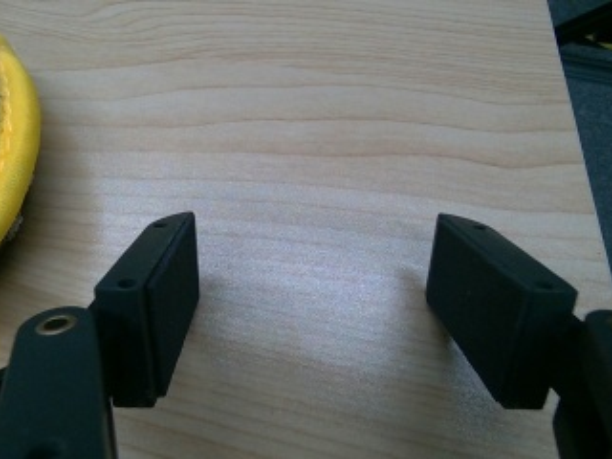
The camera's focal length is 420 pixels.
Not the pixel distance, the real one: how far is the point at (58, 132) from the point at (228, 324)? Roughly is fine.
Around 86 mm.
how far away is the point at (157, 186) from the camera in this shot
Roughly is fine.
The camera is 122 mm from the point at (157, 186).
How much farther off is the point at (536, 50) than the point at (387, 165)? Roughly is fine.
The gap is 29 mm.
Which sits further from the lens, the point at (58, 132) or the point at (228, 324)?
The point at (58, 132) is farther.
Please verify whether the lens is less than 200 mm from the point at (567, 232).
yes
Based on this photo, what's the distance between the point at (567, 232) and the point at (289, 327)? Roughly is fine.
Straight line: 82 mm.
